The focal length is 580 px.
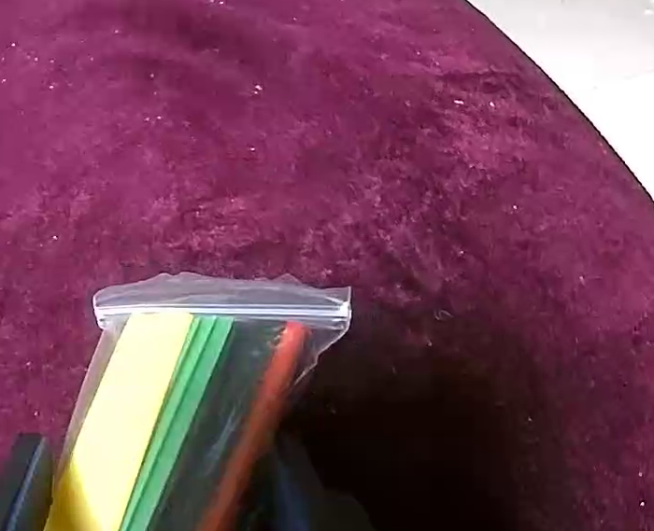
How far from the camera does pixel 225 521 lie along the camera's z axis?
9.4cm

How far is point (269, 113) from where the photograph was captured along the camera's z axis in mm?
193

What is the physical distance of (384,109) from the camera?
7.17 inches

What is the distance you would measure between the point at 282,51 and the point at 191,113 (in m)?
0.04

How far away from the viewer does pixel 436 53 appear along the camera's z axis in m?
0.20

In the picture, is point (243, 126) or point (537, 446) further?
point (243, 126)

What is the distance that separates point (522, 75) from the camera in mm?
187

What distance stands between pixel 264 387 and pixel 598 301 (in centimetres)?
8.7

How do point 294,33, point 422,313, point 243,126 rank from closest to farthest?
point 422,313 → point 243,126 → point 294,33

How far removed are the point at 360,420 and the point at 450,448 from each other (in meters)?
0.02

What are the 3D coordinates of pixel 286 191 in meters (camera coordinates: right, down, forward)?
(-0.012, -0.022, 0.171)

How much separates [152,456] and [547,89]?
0.17 metres

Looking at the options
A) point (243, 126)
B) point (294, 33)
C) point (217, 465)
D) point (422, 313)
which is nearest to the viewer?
point (217, 465)

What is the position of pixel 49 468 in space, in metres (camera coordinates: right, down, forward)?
(-0.052, 0.039, 0.096)

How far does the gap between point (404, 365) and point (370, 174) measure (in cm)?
6.2

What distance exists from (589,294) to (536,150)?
0.161 ft

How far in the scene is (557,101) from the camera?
17.8 cm

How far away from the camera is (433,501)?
112mm

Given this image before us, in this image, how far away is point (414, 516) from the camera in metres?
0.11

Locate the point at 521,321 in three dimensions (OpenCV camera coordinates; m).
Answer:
(0.048, 0.013, 0.133)

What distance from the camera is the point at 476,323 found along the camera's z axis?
5.31 inches
